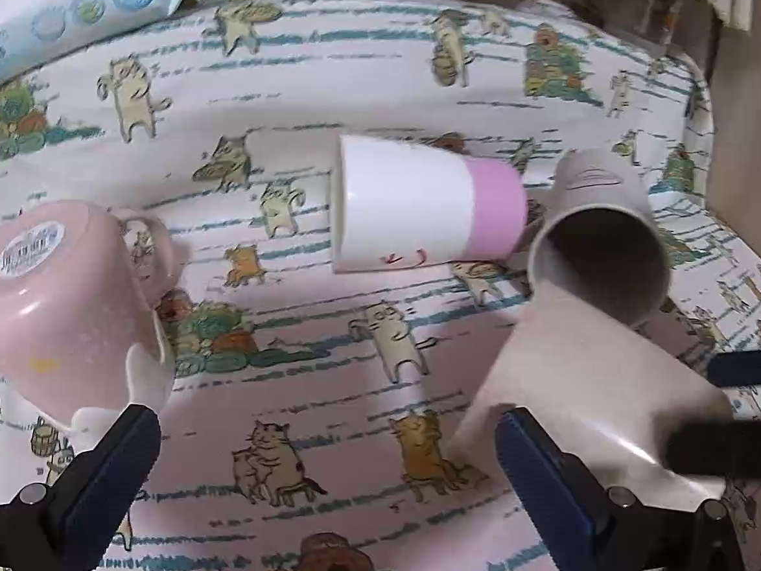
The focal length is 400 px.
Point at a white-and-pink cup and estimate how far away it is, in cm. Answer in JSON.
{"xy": [424, 214], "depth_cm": 20.0}
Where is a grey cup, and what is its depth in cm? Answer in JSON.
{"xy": [598, 249], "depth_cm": 24.1}
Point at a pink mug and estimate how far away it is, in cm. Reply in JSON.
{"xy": [61, 302], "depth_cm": 11.8}
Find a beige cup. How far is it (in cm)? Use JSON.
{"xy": [579, 391], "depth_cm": 10.2}
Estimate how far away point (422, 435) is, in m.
0.17
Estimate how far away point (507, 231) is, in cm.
20.9
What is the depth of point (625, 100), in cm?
27.0
